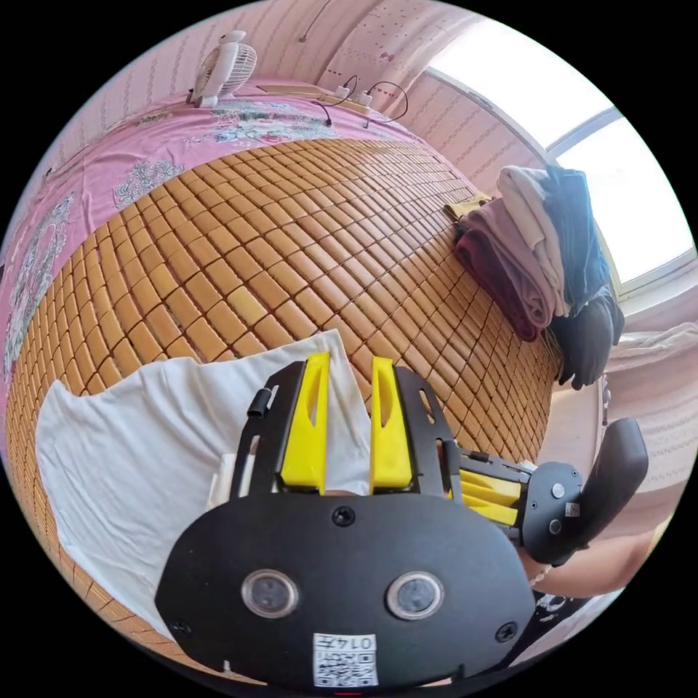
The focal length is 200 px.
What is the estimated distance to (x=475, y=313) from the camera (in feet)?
1.332

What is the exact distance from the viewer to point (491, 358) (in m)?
0.396

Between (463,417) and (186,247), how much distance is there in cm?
52.8

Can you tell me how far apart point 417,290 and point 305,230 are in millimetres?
222

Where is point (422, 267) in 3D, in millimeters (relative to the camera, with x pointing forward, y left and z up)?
(371, -143, 179)

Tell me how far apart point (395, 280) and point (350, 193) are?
0.226m

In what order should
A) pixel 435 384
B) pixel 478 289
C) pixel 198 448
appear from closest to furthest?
pixel 198 448 < pixel 435 384 < pixel 478 289

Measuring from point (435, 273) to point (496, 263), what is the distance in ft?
0.593

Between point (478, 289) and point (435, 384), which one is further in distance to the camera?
point (478, 289)

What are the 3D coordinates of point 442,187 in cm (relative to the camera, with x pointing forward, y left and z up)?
(53.7, -32.5, 60.3)

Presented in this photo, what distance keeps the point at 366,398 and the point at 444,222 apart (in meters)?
0.521

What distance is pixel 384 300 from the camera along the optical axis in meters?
0.315

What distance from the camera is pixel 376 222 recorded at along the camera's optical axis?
0.354m

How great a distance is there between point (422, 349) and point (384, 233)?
0.782 feet

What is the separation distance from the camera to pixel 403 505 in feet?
0.157

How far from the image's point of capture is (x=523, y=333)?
44.2 cm

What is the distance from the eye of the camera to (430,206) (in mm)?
453

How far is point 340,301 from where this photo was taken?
0.935 ft

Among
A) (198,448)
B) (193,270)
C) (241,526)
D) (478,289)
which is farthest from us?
(478,289)

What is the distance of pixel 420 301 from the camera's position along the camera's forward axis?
346 millimetres

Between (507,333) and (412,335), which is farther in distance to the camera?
(507,333)

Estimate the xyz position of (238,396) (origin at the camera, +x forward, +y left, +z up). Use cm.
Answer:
(20.2, 12.3, -4.3)

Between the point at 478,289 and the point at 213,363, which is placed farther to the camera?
the point at 478,289
